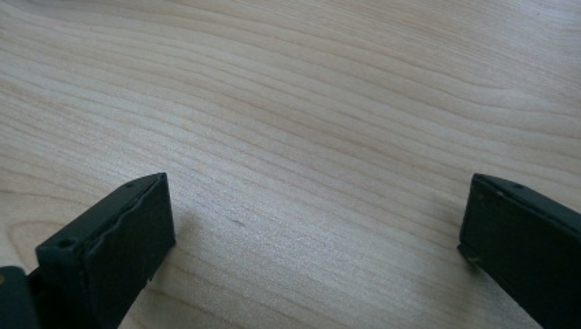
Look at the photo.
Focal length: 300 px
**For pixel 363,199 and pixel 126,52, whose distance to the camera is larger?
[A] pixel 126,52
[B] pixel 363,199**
[A] pixel 126,52

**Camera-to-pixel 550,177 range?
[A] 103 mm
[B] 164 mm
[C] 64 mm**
[A] 103 mm

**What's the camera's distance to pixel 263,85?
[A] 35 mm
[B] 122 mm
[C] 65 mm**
[B] 122 mm

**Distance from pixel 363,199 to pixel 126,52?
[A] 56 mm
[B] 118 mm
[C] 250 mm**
[B] 118 mm

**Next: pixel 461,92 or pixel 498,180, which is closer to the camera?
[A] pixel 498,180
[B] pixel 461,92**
[A] pixel 498,180

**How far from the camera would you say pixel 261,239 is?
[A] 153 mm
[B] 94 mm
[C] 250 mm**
[B] 94 mm

